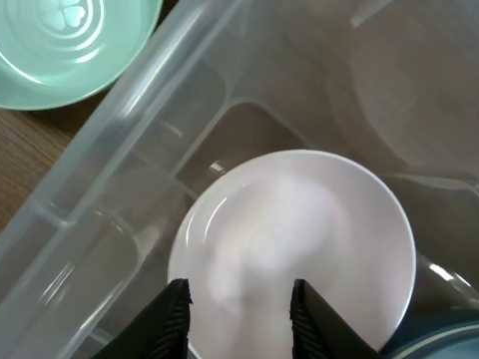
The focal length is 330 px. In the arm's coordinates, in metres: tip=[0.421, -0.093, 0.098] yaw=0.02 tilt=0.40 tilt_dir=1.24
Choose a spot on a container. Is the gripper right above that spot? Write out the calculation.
Container: pixel (409, 86)
Going straight down, the gripper lands at: (220, 230)
Gap right in the picture ≈ 0.126 m
Gap up in the picture ≈ 0.087 m
Picture right, in the arm's axes = (cos(yaw), sin(yaw)) = (cos(0.02), sin(0.02)) = (1.000, 0.020)
Picture up, in the arm's axes = (-sin(yaw), cos(yaw)) = (-0.020, 1.000)
Move = gap right × picture right + gap up × picture up = 0.126 × (1.000, 0.020) + 0.087 × (-0.020, 1.000) = (0.124, 0.090) m
Goal = tip + move = (0.421, -0.093) + (0.124, 0.090) = (0.545, -0.003) m
Length of the move = √(0.124² + 0.090²) = 0.153 m
Lined up (within 0.02 m)? 0.153 ≥ 0.02, so no
